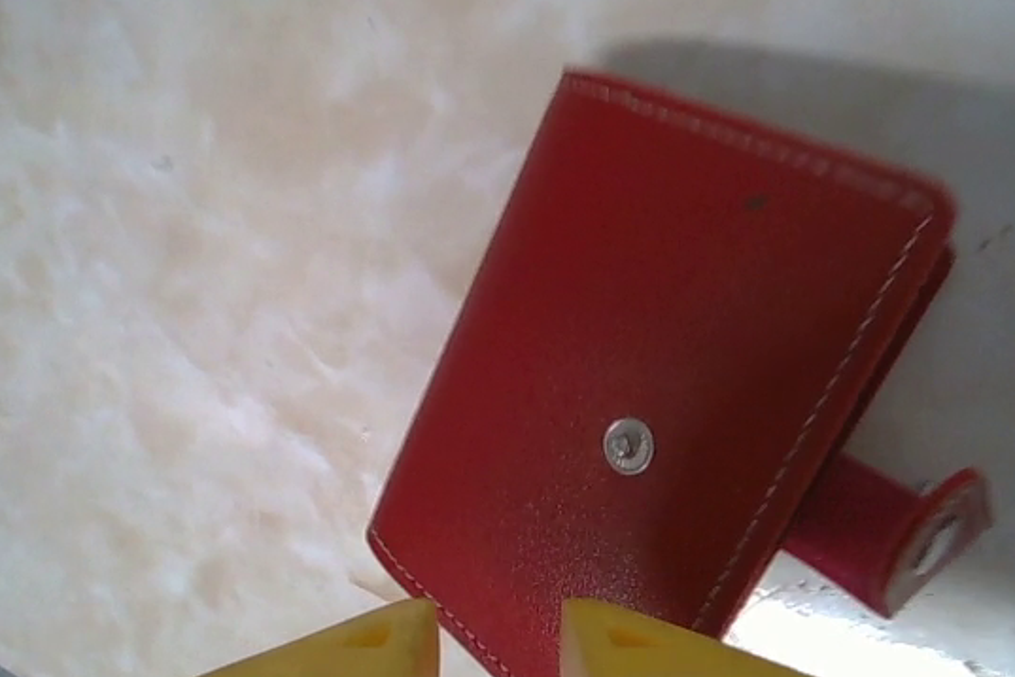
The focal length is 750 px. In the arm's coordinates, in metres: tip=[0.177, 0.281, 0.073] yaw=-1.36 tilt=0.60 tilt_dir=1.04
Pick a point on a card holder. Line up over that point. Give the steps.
Card holder: at (685, 326)
Where the gripper would land: (588, 556)
Offset right in the picture ≈ 0.015 m
Offset up in the picture ≈ 0.038 m
Picture right, in the arm's axes = (cos(yaw), sin(yaw)) = (cos(-1.36), sin(-1.36)) = (0.209, -0.978)
Picture up, in the arm's axes = (-sin(yaw), cos(yaw)) = (0.978, 0.209)
Move = offset right × picture right + offset up × picture up = 0.015 × (0.209, -0.978) + 0.038 × (0.978, 0.209) = (0.040, -0.007) m
New position = tip + move = (0.177, 0.281) + (0.040, -0.007) = (0.217, 0.274) m
Length of the move = √(0.040² + (-0.007)²) = 0.041 m
Lined up before moving (within 0.02 m)? 0.041 ≥ 0.02, so no
